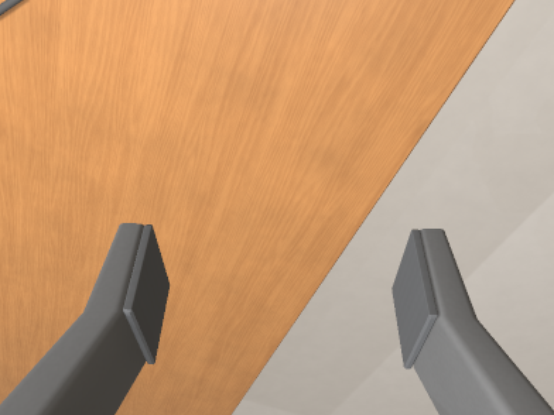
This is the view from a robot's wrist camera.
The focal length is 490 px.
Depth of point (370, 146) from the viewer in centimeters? Around 45.1 centimetres.
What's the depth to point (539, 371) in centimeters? 189.8 centimetres.
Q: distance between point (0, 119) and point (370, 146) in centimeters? Roughly 35.5 centimetres.
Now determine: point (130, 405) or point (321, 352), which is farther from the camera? Point (321, 352) is deeper.
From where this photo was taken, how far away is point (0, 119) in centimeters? It's 47.7 centimetres away.
